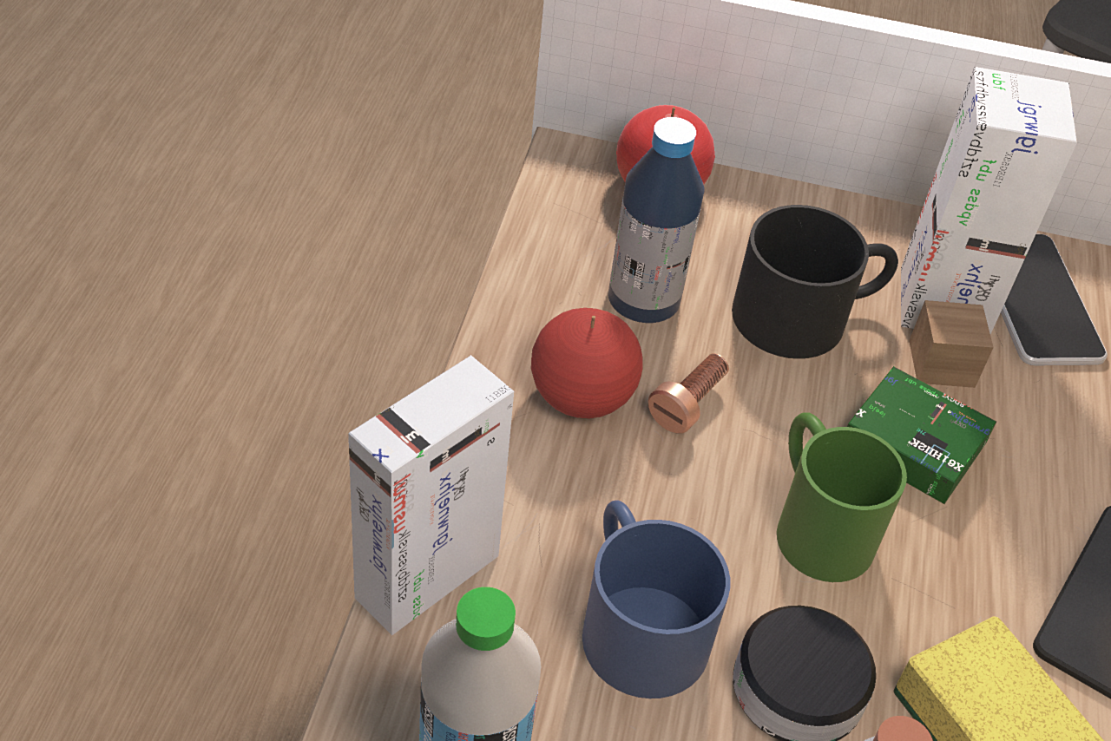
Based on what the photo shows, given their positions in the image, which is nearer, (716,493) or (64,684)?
(716,493)

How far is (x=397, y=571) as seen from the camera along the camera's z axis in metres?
0.851

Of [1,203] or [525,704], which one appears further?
[1,203]

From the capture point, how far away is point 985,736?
0.840m

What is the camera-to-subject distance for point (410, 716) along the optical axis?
2.828 feet

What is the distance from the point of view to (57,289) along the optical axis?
2.031 meters

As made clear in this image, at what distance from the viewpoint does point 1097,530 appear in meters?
0.995

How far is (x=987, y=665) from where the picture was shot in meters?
0.874

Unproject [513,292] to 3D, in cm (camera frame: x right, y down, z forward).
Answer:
(-3.3, -6.2, 111.8)

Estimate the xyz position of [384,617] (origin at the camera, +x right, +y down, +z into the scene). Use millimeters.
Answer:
(-108, 156, 891)

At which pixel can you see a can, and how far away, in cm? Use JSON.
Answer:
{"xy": [804, 674], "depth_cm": 86.5}

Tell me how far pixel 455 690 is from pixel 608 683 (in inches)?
7.16

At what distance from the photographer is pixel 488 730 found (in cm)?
74.2

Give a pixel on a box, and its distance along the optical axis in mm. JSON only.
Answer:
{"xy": [925, 431], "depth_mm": 1020}

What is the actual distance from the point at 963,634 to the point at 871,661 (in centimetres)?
6.3

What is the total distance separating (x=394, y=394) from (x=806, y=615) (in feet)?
3.708

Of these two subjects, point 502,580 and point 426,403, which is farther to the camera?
point 502,580

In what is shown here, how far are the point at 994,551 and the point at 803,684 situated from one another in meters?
0.210

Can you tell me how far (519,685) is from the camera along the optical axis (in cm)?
73.6
